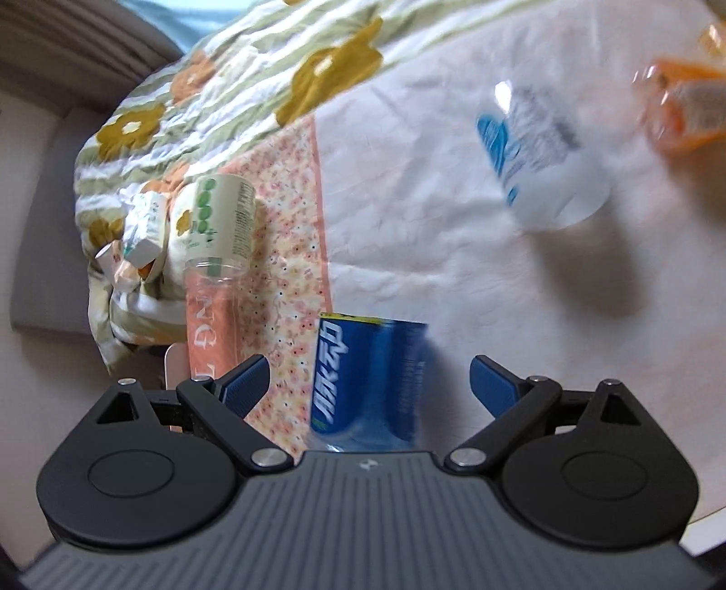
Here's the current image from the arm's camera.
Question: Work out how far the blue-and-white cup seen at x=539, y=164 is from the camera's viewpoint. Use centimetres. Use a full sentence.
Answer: In camera coordinates, the blue-and-white cup seen at x=539, y=164 has a depth of 13.7 cm.

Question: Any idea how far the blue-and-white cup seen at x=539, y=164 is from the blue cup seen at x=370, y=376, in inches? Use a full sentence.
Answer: The actual distance between the blue-and-white cup seen at x=539, y=164 and the blue cup seen at x=370, y=376 is close to 5.1 in.

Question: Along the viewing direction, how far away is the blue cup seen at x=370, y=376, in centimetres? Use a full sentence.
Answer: From where the picture was taken, the blue cup seen at x=370, y=376 is about 15.5 cm away.

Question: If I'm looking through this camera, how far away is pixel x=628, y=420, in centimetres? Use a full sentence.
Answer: Pixel x=628, y=420 has a depth from the camera of 6.3 cm.

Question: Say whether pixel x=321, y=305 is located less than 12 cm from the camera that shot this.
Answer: No.

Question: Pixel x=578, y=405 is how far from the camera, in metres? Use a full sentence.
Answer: Seen from the camera, pixel x=578, y=405 lies at a depth of 0.078 m.

